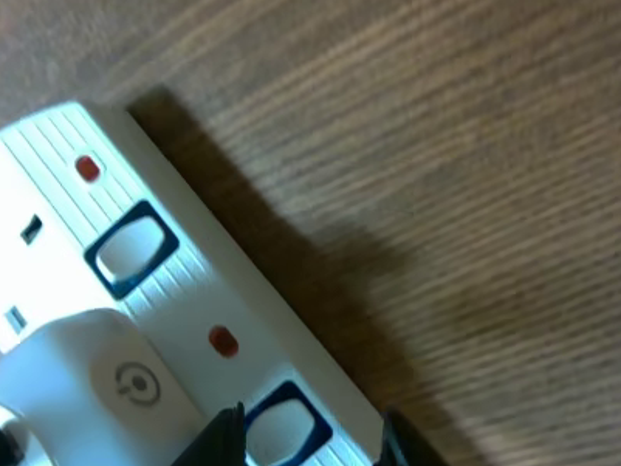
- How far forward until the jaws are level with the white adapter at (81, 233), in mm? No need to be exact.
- 33 mm
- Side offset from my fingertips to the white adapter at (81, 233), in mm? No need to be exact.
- left 53 mm
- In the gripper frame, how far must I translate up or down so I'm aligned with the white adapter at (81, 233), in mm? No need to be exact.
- up 27 mm
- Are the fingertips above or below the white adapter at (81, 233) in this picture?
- below
